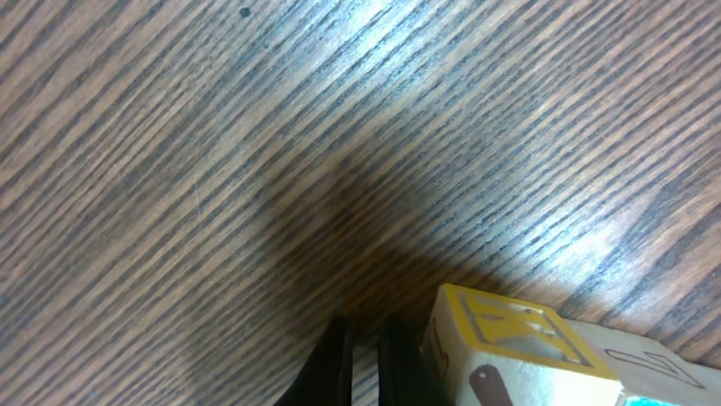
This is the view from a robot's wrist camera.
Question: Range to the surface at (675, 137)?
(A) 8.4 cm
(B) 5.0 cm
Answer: A

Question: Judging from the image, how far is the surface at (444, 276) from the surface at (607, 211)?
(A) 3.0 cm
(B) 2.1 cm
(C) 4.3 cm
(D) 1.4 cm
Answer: C

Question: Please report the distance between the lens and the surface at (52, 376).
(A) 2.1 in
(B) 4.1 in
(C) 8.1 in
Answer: B

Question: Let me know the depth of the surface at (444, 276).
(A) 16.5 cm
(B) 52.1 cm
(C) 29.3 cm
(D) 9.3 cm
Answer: D

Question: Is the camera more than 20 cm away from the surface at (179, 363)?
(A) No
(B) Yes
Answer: A

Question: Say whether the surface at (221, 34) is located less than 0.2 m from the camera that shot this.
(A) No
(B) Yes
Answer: B

